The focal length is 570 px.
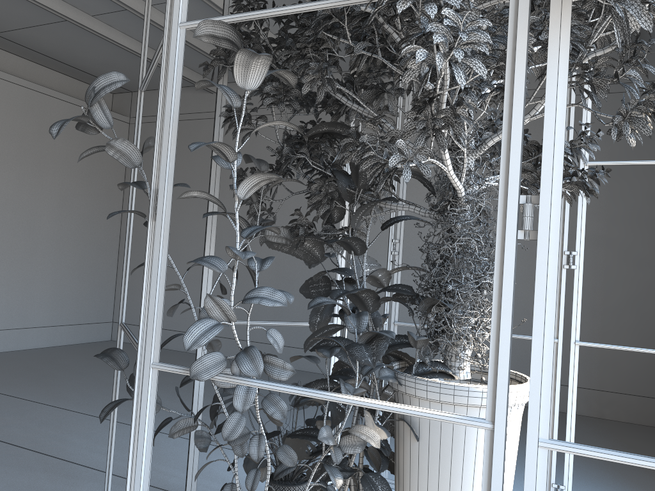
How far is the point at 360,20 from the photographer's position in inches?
84.6

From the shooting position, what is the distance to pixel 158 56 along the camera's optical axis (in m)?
2.17

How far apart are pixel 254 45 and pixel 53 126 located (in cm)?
108

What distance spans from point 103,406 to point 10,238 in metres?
3.76

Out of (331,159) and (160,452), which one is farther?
(160,452)

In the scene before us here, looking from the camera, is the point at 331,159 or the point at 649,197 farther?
the point at 649,197

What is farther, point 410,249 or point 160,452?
point 410,249

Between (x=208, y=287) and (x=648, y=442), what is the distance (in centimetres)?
488

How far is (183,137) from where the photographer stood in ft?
30.7

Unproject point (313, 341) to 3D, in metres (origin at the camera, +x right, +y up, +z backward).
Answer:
(-0.07, -0.44, -2.58)

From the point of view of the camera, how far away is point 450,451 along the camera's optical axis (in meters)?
2.11

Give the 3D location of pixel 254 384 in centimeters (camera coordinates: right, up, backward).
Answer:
(-21, -41, -166)

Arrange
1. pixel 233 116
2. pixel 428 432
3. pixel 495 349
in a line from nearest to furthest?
pixel 495 349 → pixel 428 432 → pixel 233 116

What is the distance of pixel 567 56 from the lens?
135 centimetres

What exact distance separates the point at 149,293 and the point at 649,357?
243 inches

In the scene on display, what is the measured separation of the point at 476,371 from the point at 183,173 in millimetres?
7704

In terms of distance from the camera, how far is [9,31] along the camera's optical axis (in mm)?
7517

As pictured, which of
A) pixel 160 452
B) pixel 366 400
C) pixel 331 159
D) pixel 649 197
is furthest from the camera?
pixel 649 197

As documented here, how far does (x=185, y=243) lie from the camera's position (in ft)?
30.1

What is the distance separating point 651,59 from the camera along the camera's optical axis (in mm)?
6478

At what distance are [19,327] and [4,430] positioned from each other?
4047 mm

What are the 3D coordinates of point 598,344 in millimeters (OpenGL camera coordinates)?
(1643, -603, -3441)

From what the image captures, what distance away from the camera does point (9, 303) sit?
802 centimetres
